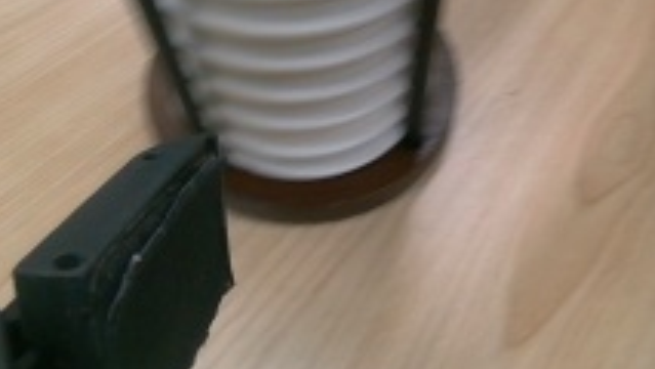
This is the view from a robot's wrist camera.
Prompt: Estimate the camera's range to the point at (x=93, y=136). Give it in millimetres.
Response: I'd estimate 236 millimetres.

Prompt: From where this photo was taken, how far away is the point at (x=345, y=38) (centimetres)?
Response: 16.3 centimetres from the camera.

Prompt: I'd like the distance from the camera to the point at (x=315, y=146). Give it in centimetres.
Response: Depth: 19.8 centimetres.

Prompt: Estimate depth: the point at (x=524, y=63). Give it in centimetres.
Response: 24.6 centimetres, roughly.

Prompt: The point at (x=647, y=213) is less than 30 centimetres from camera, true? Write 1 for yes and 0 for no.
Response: 1

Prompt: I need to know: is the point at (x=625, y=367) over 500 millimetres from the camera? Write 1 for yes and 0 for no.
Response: 0

